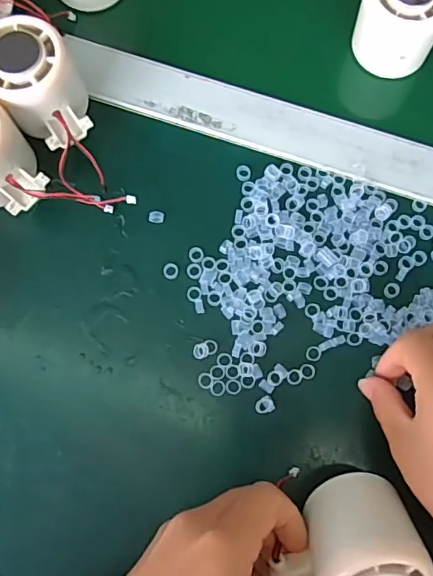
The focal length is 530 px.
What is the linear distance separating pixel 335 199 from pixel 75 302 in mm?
181

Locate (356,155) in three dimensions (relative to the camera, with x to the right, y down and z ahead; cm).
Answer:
(9.6, -9.0, 35.7)

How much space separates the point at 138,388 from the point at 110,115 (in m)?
0.187

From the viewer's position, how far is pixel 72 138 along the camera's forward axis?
1.125 feet

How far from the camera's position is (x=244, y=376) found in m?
0.326

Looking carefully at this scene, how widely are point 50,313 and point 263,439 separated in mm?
154

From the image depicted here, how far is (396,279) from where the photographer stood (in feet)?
1.105

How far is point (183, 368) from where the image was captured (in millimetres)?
330

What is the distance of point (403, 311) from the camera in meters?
0.330

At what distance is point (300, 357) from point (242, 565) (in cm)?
12.8

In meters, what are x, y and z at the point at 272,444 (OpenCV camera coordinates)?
(0.035, 0.094, 0.317)

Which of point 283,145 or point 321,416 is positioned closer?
point 321,416

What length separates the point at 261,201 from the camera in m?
0.350

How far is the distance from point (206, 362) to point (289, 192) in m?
0.125

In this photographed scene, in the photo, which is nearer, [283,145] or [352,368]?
[352,368]

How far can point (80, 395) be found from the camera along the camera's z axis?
329 mm

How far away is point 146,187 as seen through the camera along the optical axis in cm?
35.9

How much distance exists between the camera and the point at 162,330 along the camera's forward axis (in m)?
0.336

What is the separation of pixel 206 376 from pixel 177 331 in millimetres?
34

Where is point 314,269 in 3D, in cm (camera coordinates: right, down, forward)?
(6.4, -1.1, 33.9)
